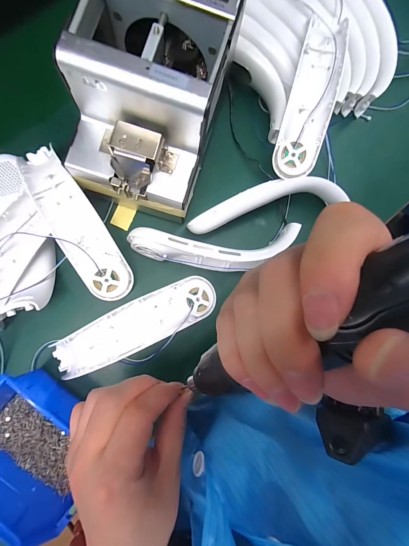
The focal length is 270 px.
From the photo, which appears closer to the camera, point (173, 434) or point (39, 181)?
point (173, 434)

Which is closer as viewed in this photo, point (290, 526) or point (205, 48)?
point (290, 526)

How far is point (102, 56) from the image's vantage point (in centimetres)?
21.1

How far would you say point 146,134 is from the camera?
25.4 centimetres

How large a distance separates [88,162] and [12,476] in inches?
12.96

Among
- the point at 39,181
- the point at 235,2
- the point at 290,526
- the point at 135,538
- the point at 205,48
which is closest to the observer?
the point at 135,538

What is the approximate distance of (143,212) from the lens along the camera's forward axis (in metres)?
0.349

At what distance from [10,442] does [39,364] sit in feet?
0.272

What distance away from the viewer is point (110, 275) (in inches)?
12.18

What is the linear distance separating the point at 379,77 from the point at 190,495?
52.1 centimetres

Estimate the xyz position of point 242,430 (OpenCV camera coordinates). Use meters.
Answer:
(0.036, 0.152, 0.265)

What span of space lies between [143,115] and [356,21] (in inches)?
12.58

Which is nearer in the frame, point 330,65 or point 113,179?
point 113,179

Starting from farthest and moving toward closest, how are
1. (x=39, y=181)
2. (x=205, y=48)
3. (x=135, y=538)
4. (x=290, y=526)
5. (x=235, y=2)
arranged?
(x=39, y=181) > (x=205, y=48) > (x=235, y=2) > (x=290, y=526) > (x=135, y=538)

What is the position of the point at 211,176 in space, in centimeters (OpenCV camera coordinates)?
(1.1, -13.8, 39.3)

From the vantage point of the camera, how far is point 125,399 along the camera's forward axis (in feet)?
0.615

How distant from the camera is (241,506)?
0.225 m

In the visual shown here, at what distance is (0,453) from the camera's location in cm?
29.6

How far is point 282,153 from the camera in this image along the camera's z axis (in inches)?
12.95

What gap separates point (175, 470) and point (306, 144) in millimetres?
347

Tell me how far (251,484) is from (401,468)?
115mm

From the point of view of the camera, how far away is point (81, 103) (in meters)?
0.267

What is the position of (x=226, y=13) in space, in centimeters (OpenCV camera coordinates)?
(1.8, -21.2, 22.4)
